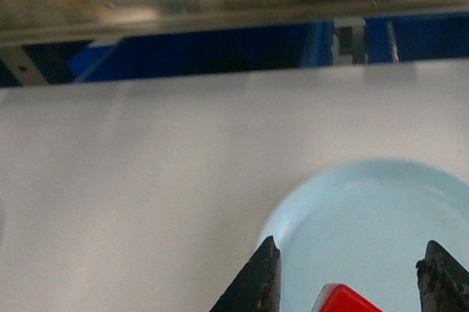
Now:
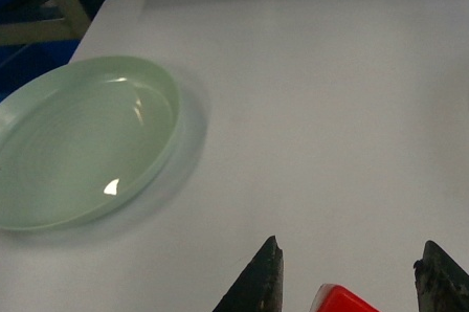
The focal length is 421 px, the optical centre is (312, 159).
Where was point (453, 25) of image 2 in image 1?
[273, 140]
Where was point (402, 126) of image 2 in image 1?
[176, 261]
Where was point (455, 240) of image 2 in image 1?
out of view
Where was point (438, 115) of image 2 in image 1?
[214, 250]
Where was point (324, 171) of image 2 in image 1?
out of view
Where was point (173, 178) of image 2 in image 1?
out of view
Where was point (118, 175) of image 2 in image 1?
out of view
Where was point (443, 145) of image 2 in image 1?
[204, 288]
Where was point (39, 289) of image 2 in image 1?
out of view
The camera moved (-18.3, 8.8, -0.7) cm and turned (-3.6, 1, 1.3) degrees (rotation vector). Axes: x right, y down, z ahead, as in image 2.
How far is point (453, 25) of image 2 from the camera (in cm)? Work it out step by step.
Match in image 1: (273, 140)
Lens distortion: small
Corrected for the turn = (273, 140) rotated by (3.6, -1, -1.3) degrees = (265, 114)
Disparity in x = 265 - 453 = -188 px
Pixels from centre = 265 - 312 = -47 px
Depth = (focal length * move right - pixels from centre * move ahead) / disparity = (421 * (-18.3) - (-47) * (-0.7)) / (-188) = (-7704.3 - 32.9) / (-188) = -7737.2 / (-188) = 41.2 cm
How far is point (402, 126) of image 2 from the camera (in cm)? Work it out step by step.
Match in image 1: (176, 261)
Lens distortion: small
Corrected for the turn = (176, 261) rotated by (3.6, -1, -1.3) degrees = (172, 237)
Disparity in x = 172 - 402 = -230 px
Pixels from centre = 172 - 312 = -140 px
Depth = (focal length * move right - pixels from centre * move ahead) / disparity = (421 * (-18.3) - (-140) * (-0.7)) / (-230) = (-7704.3 - 98) / (-230) = -7802.3 / (-230) = 33.9 cm
